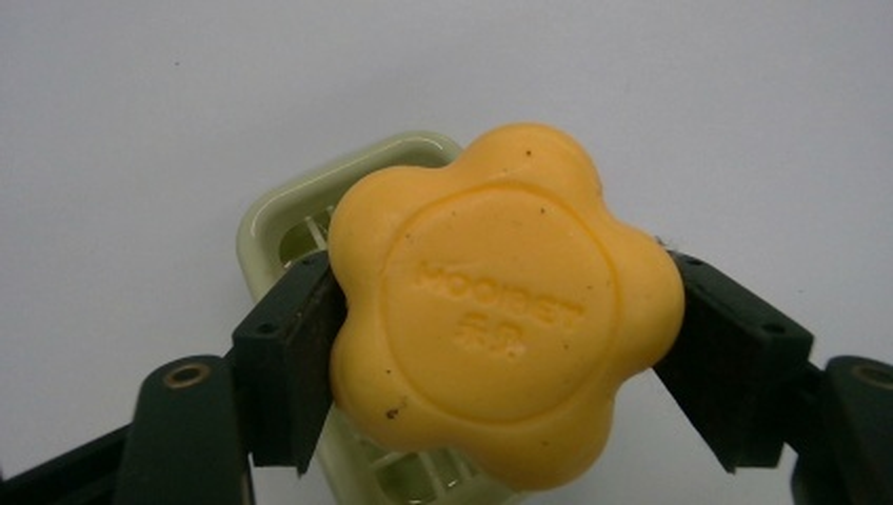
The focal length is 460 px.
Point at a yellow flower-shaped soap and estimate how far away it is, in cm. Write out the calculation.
Position in the image: (517, 301)
Endpoints: (389, 447), (585, 155)
Span in pixels = √((585 − 389)² + (447 − 155)²) = 352 px
Actual span ≈ 5.7 cm
Distance from the camera = focal length × actual span / span in pixels = 460 × 5.7 / 352 = 7.4 cm
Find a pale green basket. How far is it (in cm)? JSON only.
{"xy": [375, 476], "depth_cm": 13.5}
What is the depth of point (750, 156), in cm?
20.0
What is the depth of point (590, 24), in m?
0.227
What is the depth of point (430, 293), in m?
0.069
